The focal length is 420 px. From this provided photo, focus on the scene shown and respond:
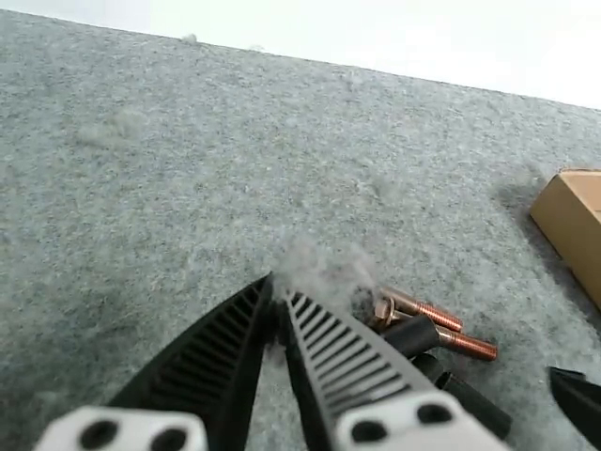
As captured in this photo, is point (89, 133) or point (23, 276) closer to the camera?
point (23, 276)

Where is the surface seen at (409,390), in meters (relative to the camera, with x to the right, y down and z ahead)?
(0.021, 0.031, 0.082)

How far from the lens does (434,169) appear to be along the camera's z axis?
1.113ft

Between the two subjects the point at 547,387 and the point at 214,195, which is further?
the point at 214,195

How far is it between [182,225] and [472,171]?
23.8 centimetres

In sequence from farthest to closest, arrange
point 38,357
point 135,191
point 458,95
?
1. point 458,95
2. point 135,191
3. point 38,357

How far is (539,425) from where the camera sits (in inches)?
8.19

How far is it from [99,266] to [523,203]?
0.304 meters

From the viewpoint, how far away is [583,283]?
0.281m

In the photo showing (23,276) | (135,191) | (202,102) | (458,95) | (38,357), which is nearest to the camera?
(38,357)

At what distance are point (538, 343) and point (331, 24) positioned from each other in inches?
12.71

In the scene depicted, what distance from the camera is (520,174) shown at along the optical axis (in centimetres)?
36.3

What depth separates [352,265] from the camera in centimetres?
25.2

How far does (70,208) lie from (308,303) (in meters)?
0.177

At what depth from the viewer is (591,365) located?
23.9 centimetres

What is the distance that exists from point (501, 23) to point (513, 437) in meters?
0.379

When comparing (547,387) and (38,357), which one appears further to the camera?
(547,387)

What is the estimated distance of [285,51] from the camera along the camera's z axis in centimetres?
41.9

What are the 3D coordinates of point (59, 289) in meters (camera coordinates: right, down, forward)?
(-0.115, 0.030, 0.203)

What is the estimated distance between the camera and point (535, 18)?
16.29 inches

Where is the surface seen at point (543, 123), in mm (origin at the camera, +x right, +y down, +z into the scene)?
(251, -107, 440)

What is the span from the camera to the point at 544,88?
0.473 metres

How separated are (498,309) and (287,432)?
5.79 inches
